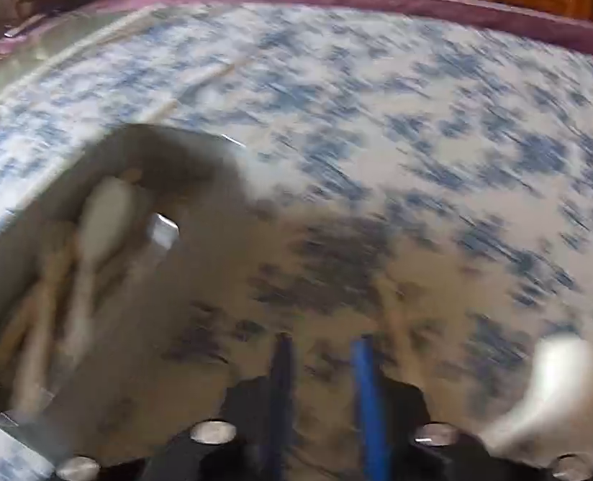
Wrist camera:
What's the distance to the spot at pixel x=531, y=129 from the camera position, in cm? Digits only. 34.0
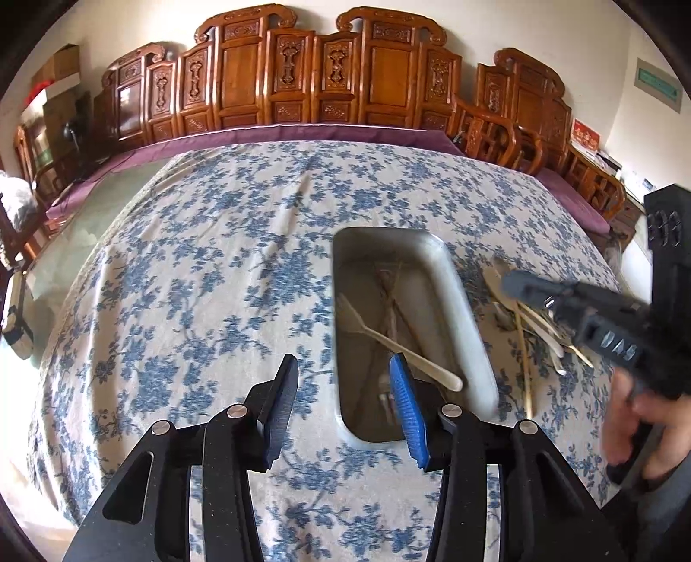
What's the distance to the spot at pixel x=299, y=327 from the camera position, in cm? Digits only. 25.6
